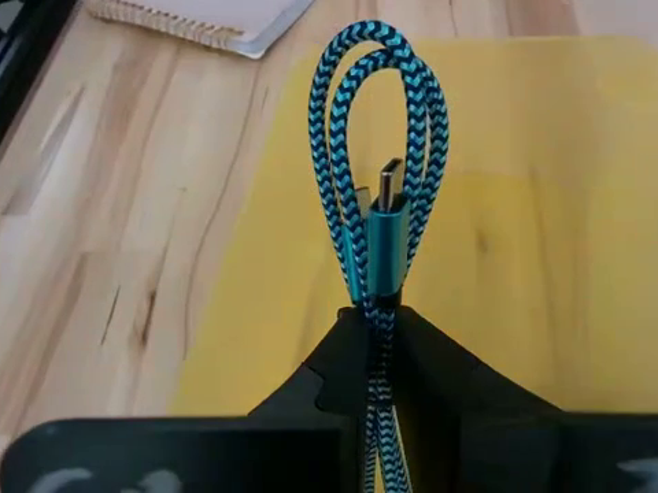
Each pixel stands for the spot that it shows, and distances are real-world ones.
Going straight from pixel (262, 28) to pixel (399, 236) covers 237 millimeters.
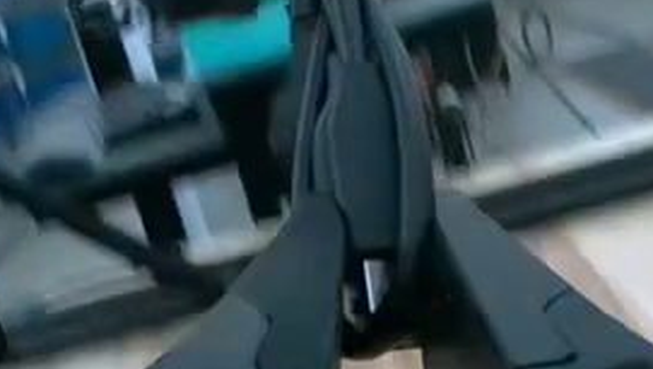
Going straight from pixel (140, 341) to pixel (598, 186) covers 433 millimeters.
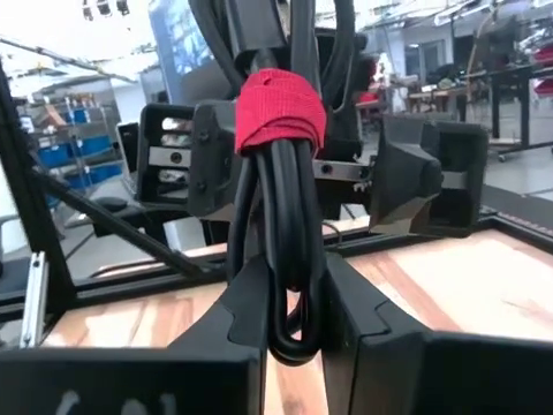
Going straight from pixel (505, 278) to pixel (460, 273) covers 51 millimeters.
